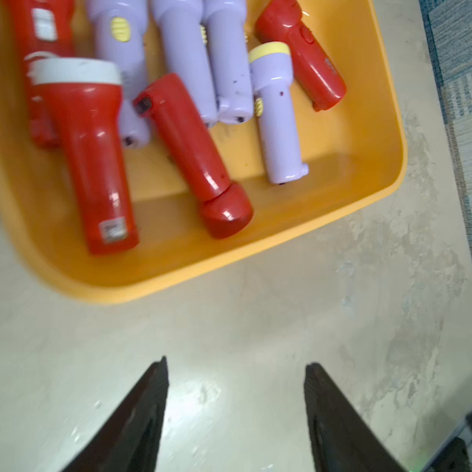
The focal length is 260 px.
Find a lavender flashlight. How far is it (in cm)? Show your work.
Location: (270, 59)
Endpoints: (256, 116), (293, 110)
Size in pixels = √((293 - 256)² + (116 - 110)²) = 37 px
Physical size ≈ 3.5 cm
Depth = focal length · physical size / size in pixels = 260 · 3.5 / 37 = 24.6 cm
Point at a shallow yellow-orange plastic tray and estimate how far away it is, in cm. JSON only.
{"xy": [351, 138], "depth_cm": 32.9}
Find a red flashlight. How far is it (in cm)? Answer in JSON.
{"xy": [163, 102], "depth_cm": 18.3}
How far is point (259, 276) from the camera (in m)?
0.271
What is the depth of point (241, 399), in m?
0.252
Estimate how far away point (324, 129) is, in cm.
32.6
